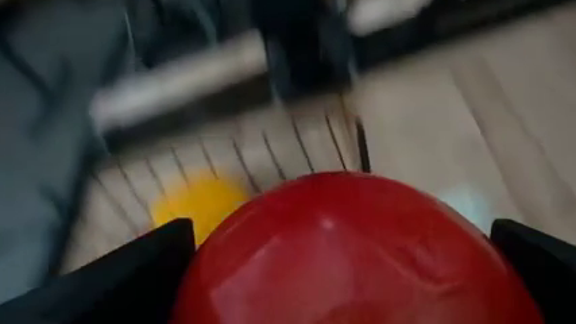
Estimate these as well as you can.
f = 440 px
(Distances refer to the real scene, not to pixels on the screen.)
Going straight from pixel (153, 15) to pixel (425, 251) covers 2902 mm.
Pixel (398, 192) lies at roughly 81 mm from the camera.
Between pixel (266, 34) and pixel (97, 186), the more distant from the lens is pixel (97, 186).
Between pixel (31, 186) and pixel (153, 15), the nearer to the camera turns out to be pixel (31, 186).
